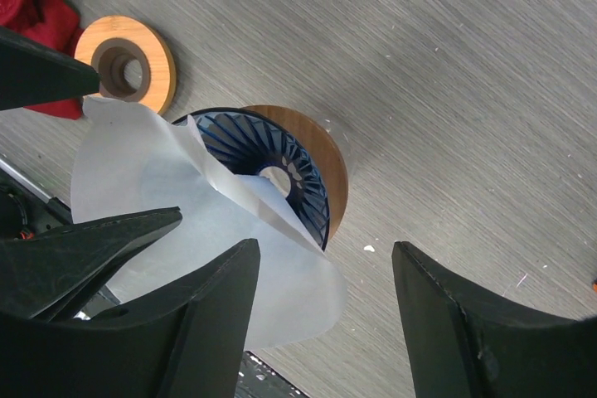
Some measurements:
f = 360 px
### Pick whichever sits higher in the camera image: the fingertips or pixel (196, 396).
The fingertips.

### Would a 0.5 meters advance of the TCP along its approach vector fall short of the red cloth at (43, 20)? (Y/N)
N.

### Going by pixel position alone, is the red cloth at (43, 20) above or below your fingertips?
Above.

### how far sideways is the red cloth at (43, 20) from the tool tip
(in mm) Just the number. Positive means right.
-268

